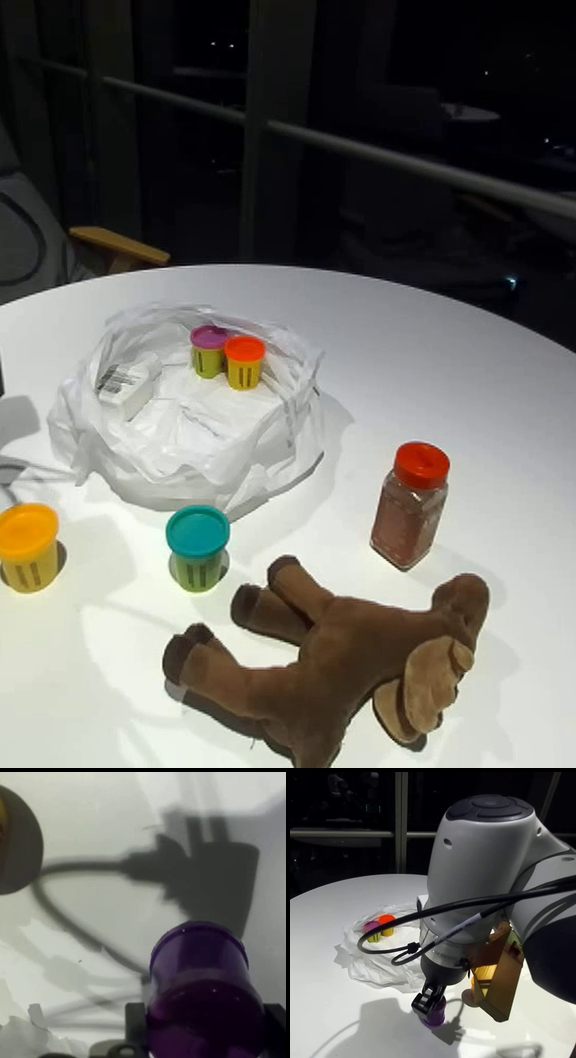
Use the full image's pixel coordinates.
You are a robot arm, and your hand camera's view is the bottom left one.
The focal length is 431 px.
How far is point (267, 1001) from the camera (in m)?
0.23
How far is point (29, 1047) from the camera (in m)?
0.25
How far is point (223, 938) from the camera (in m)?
0.18
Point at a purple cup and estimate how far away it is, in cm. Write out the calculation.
Pixel: (203, 986)
Edges: (145, 1006), (259, 996)
Size in the image = √((259 − 145)² + (1006 − 996)²) = 114 px
Physical size ≈ 3.9 cm
Distance from the camera = focal length × physical size / size in the image = 431 × 3.9 / 114 = 14.7 cm
